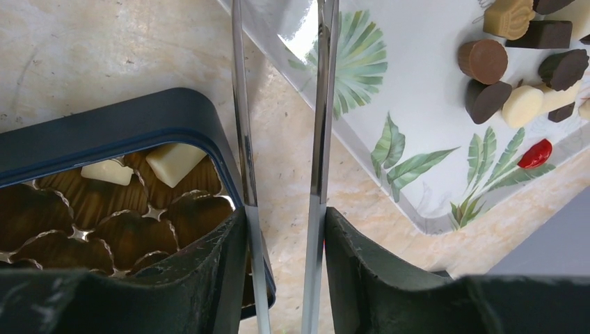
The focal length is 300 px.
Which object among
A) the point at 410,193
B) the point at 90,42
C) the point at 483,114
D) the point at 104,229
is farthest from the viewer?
the point at 410,193

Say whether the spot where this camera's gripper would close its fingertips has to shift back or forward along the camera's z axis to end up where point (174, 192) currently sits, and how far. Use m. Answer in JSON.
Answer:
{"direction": "forward", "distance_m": 0.035}

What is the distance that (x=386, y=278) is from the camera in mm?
65

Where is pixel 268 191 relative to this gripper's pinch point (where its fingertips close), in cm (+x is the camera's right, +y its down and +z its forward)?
(-1.8, -0.1, 10.6)

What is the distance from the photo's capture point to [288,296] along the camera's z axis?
1.189 ft

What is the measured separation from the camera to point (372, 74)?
20.5cm

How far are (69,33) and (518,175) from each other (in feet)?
1.30

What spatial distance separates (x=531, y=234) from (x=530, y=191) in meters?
0.11

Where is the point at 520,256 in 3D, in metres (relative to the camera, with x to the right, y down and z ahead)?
(0.337, 0.131, 0.445)

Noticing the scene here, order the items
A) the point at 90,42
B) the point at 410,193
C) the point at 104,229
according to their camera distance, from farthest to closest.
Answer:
1. the point at 410,193
2. the point at 104,229
3. the point at 90,42

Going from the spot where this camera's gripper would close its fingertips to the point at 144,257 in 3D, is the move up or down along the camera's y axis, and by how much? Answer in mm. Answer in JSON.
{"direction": "down", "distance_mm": 41}

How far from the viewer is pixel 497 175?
0.31 m

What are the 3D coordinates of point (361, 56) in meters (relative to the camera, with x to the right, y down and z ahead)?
(0.043, -0.074, 0.196)

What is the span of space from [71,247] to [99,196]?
0.04m

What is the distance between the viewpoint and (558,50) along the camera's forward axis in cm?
22.6

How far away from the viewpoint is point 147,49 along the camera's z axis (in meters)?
0.17

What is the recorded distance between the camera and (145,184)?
6.90 inches

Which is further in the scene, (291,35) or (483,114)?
(483,114)

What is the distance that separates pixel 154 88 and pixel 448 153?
0.24 m

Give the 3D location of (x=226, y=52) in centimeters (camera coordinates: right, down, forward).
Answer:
(-4.2, -7.0, 18.1)

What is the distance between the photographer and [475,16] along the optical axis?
0.20 m

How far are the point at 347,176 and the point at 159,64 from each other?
169 millimetres

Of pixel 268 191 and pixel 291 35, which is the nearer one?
pixel 291 35

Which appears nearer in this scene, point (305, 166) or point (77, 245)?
point (77, 245)

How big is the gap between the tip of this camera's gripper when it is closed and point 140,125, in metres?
0.09

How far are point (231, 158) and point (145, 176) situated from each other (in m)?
0.05

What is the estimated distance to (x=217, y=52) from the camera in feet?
0.59
